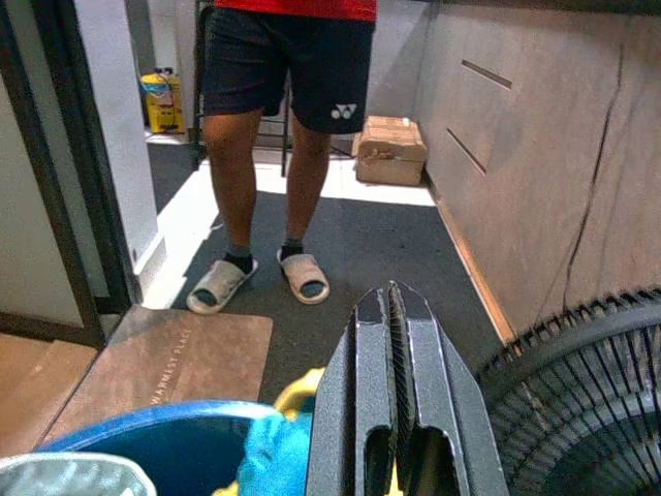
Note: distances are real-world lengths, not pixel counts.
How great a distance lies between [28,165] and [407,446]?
0.966 meters

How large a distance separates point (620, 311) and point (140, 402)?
90.6 centimetres

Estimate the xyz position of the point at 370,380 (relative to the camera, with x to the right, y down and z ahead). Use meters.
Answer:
(0.007, 0.024, 0.077)

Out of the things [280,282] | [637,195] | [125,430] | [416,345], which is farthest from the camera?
[280,282]

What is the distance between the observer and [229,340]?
106.5 centimetres

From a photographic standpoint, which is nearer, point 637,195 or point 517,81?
point 637,195

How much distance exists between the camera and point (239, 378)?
3.176ft

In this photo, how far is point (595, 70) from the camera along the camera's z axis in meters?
0.828

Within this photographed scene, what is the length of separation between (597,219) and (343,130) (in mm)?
591

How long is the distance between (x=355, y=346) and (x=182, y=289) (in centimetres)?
122.0

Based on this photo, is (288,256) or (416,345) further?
(288,256)

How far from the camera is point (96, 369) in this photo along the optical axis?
3.141 ft

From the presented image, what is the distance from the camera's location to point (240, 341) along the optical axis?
3.492ft

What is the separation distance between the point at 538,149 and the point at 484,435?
3.602ft

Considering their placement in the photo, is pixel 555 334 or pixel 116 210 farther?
pixel 116 210

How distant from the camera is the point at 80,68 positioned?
0.828 metres

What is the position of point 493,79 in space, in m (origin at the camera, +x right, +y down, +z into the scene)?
(0.491, -0.519, 1.304)

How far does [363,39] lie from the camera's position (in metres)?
0.953

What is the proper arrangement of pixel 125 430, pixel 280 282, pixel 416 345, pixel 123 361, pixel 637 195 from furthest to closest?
1. pixel 280 282
2. pixel 123 361
3. pixel 637 195
4. pixel 125 430
5. pixel 416 345

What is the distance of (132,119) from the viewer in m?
1.056

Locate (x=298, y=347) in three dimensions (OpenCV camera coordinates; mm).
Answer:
(-89, 253, 1067)

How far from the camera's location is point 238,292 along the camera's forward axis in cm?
123.0

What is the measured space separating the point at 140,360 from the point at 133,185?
1.441ft
